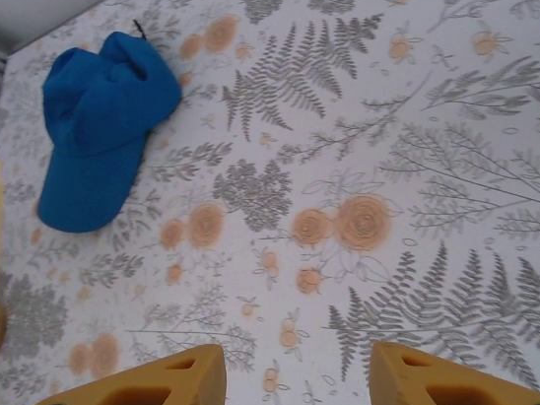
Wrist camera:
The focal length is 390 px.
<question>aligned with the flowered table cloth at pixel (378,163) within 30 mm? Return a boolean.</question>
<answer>false</answer>
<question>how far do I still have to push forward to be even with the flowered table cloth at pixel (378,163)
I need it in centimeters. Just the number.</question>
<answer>19.3</answer>
